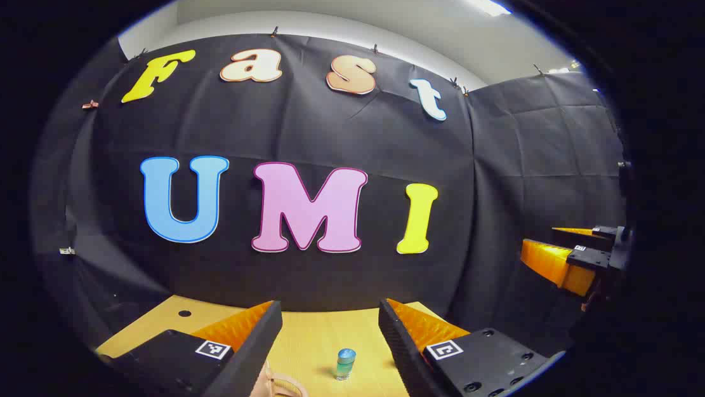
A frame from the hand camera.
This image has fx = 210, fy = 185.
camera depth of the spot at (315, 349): 40.3 centimeters
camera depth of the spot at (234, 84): 52.9 centimeters
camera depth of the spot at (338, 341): 45.5 centimeters
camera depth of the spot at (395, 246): 68.3 centimeters
